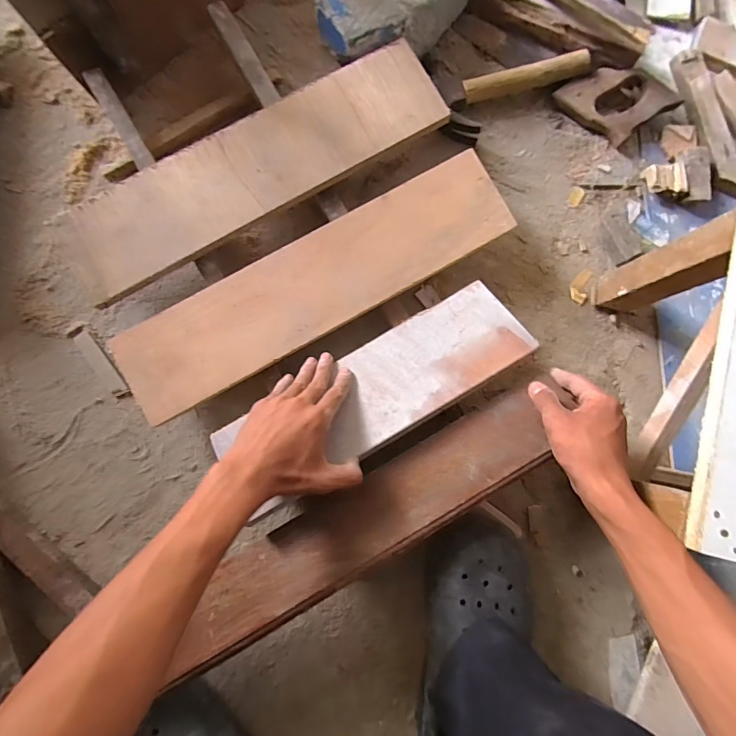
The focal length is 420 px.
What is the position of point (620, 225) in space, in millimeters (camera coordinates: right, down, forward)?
(331, -186, 549)

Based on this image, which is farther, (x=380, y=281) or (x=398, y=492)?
(x=380, y=281)

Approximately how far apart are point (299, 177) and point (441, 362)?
27.7 centimetres

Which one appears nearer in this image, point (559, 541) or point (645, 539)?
point (645, 539)

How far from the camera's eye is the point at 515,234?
56.2 centimetres

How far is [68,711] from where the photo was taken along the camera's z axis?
0.228 m

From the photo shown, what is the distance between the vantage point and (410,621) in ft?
1.673

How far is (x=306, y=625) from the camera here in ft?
1.646

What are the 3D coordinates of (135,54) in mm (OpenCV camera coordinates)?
(-301, -405, 544)

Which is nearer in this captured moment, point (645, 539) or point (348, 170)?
point (645, 539)

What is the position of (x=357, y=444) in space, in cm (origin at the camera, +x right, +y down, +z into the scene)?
(-1.1, 7.9, 43.7)

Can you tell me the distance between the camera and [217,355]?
48.0cm

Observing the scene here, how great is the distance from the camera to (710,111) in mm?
560

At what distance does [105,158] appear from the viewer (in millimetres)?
553

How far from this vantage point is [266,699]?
486 millimetres

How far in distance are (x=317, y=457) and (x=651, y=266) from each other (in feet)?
1.358

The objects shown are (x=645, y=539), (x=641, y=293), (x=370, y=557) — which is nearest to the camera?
(x=645, y=539)

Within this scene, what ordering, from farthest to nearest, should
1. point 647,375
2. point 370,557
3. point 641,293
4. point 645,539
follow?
point 647,375 → point 641,293 → point 370,557 → point 645,539

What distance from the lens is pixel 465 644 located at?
1.371 ft

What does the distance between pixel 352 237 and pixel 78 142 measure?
39.8 cm

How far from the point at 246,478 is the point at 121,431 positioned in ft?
0.813

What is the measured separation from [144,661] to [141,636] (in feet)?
0.050

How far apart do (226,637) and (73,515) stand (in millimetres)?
242
